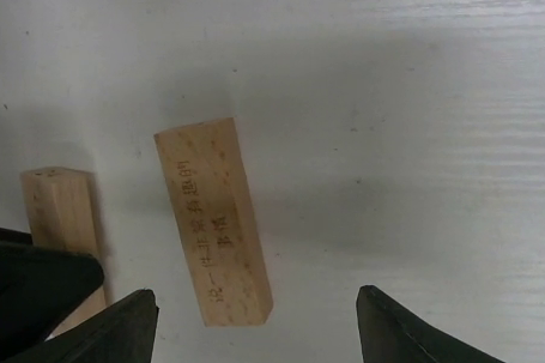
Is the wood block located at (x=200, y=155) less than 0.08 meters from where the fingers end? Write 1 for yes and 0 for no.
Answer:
1
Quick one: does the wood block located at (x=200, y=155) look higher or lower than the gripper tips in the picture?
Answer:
higher
